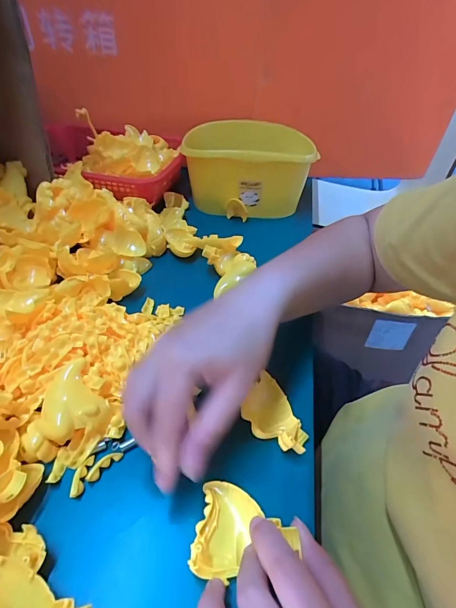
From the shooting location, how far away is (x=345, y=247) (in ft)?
1.12

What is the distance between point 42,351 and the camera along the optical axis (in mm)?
294

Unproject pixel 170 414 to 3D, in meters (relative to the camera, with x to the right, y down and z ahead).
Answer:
(-0.037, 0.070, 0.224)

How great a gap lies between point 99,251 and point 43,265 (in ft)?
0.21

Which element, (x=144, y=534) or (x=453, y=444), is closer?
(x=453, y=444)

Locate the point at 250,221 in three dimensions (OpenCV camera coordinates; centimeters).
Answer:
(3.6, -13.4, 56.9)

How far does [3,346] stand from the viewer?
11.98 inches

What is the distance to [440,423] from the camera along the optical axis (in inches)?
8.35

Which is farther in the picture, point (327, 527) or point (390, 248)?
point (390, 248)

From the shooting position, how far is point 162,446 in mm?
222

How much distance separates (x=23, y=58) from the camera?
377 millimetres

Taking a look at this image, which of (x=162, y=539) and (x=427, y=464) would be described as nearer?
(x=427, y=464)

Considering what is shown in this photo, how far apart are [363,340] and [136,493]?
770 mm

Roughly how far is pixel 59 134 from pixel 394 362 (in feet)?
3.09

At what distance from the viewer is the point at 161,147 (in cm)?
57.0

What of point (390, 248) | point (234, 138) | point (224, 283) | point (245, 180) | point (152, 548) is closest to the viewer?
point (152, 548)

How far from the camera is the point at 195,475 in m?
0.22

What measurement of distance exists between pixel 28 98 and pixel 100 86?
34.0 cm

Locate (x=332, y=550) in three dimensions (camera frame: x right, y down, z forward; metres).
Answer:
(0.085, 0.199, 0.284)

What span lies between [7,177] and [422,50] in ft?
2.21

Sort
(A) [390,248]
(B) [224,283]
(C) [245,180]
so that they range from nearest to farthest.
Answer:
(A) [390,248] → (B) [224,283] → (C) [245,180]

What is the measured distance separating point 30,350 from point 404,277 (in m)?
0.35

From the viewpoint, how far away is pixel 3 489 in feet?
0.73
